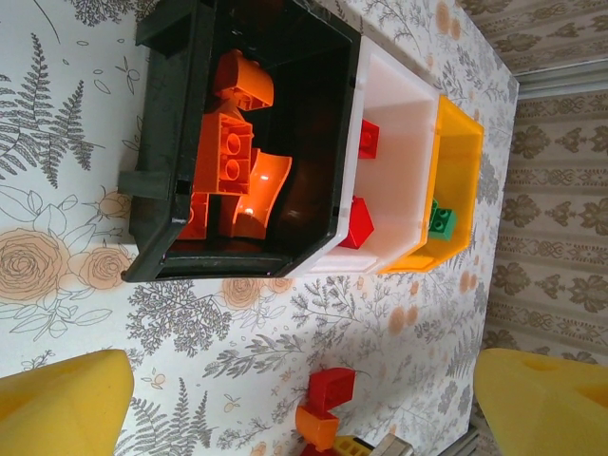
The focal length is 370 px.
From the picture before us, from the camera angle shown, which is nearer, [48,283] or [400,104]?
[48,283]

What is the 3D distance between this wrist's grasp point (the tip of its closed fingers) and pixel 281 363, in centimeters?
26.7

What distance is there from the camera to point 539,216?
730mm

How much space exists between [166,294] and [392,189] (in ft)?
0.74

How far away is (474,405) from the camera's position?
2.535 ft

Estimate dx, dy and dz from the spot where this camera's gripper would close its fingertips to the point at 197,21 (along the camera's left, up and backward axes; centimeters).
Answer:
(5.4, 13.3, -8.0)

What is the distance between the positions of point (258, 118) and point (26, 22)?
0.15m

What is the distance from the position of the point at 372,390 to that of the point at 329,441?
0.12 m

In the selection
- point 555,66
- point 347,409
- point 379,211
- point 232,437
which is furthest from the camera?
point 555,66

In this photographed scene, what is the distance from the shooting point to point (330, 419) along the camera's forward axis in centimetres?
35.5

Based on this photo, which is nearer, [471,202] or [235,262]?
[235,262]

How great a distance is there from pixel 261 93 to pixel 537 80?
0.71m

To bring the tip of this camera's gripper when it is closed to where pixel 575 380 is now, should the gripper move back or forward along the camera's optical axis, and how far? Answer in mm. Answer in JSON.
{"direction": "back", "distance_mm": 23}

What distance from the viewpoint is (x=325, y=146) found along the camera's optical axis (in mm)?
263

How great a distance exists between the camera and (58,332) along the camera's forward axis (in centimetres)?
21.2

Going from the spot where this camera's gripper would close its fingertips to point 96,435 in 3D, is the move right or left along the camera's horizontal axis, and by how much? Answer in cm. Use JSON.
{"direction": "left", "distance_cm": 4.8}

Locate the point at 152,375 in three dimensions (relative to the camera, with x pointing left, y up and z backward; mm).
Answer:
(108, -102, -255)

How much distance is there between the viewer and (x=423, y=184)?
34.3 centimetres

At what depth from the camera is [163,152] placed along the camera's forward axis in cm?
19.6

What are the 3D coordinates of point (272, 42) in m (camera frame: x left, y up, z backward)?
(0.025, 0.131, -0.260)

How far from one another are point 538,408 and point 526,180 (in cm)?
79.7

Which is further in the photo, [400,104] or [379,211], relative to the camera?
[379,211]

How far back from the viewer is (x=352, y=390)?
39.0 centimetres

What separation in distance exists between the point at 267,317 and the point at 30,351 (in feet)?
0.56

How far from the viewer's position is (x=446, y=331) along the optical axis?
23.84 inches

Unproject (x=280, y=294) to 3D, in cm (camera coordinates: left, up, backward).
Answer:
(2.4, -6.0, -33.4)

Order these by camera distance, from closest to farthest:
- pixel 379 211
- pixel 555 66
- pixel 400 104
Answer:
1. pixel 400 104
2. pixel 379 211
3. pixel 555 66
